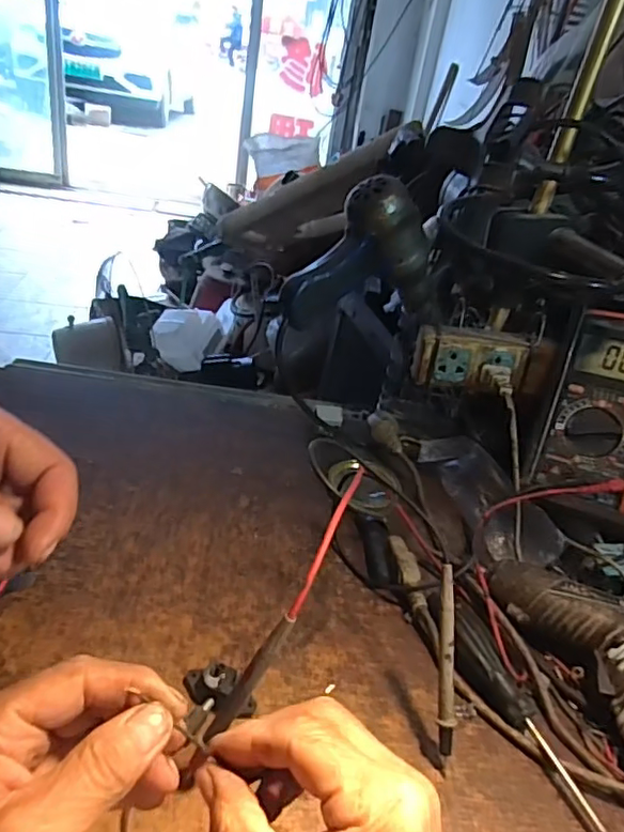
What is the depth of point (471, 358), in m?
0.551
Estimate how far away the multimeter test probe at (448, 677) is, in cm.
36.5
